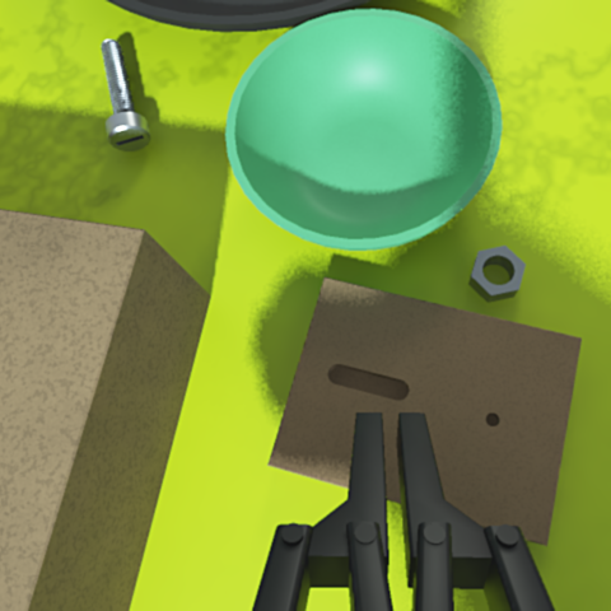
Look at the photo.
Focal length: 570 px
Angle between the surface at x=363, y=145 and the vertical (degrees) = 90
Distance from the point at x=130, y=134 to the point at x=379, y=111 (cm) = 9
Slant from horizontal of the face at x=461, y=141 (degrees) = 50
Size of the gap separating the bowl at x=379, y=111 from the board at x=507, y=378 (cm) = 1
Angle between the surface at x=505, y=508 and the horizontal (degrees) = 0
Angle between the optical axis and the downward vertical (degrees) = 19
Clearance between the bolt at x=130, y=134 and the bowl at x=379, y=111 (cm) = 4
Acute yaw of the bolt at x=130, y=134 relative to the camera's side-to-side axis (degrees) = 75
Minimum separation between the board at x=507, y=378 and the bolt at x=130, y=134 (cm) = 9
